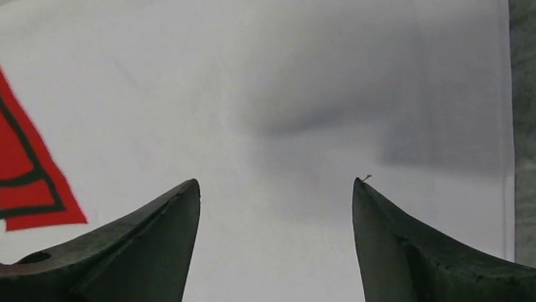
Query: If we only count the gripper's forward direction, how far is the white cloth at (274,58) from the fingertips?
[1] 1.8 inches
[2] 1.2 inches
[3] 2.6 inches
[4] 3.9 inches
Result: 1
